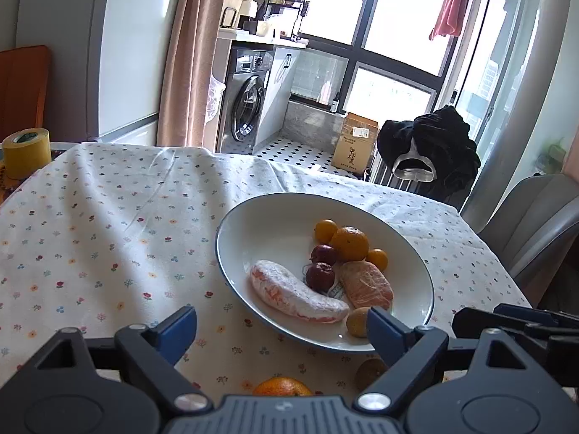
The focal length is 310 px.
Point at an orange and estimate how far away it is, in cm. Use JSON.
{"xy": [350, 241], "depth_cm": 30.7}
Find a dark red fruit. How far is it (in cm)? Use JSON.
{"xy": [319, 277], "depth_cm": 27.8}
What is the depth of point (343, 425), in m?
0.052
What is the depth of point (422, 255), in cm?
38.5
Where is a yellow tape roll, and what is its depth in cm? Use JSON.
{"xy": [25, 150], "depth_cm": 30.9}
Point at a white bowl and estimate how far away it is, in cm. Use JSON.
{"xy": [273, 226], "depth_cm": 32.5}
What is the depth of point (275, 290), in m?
0.244
